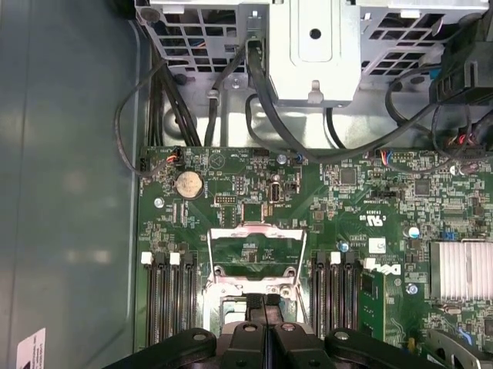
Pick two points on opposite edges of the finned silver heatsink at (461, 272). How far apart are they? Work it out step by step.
Actual span ~ 4.1 cm
Endpoints: (461, 242), (461, 299)
Apparent span = 299 - 242 = 57 px
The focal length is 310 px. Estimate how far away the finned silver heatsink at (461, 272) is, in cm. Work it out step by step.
Depth = focal length * actual span / apparent span = 310 * 4.1 / 57 = 22.3 cm
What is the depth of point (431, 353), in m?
0.197
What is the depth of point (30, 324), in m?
0.122
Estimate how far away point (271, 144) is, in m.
0.247
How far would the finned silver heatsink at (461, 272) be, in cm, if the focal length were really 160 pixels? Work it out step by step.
Depth = focal length * actual span / apparent span = 160 * 4.1 / 57 = 11.5 cm
